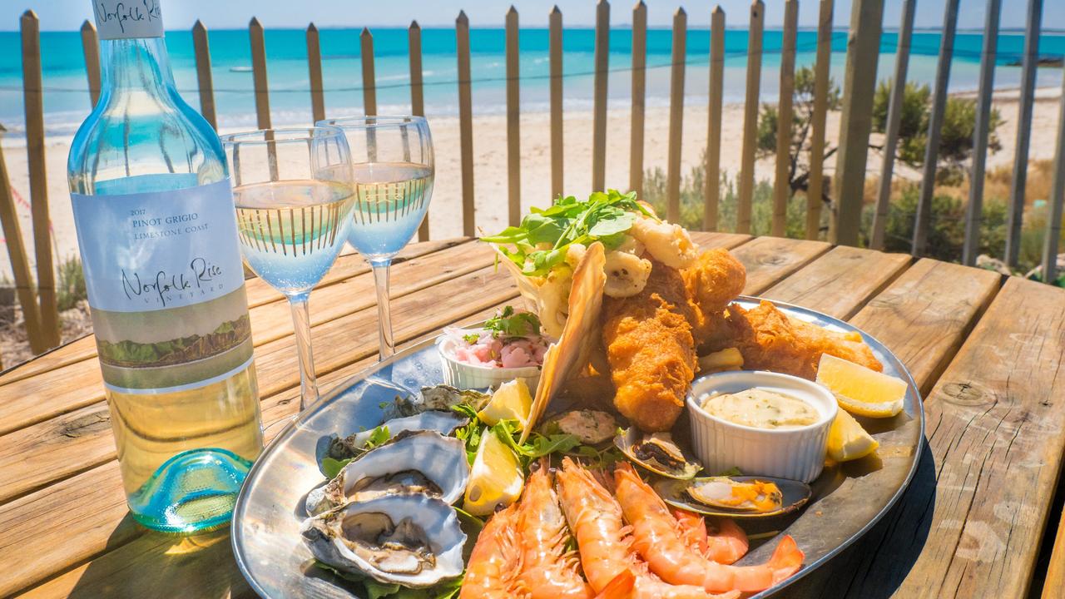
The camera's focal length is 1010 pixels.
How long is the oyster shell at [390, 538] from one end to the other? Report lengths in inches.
Maybe 3.5 inches.
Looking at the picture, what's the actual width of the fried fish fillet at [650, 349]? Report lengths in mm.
About 64 millimetres across.
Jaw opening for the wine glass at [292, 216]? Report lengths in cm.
7.0 centimetres wide.
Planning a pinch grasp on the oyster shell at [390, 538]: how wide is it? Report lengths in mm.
Approximately 48 millimetres.
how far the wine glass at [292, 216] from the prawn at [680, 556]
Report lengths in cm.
About 30.5 centimetres apart.
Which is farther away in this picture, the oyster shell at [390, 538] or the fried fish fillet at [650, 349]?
The fried fish fillet, I'd say.
